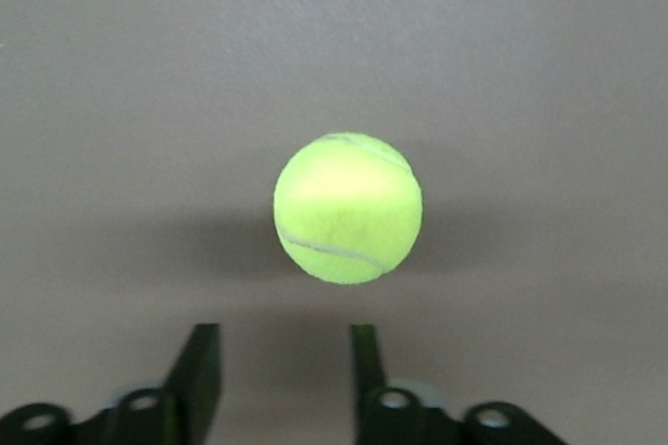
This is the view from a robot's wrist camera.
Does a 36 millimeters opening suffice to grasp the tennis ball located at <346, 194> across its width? no
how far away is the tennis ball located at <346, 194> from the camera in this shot Looks like 22.8 centimeters.
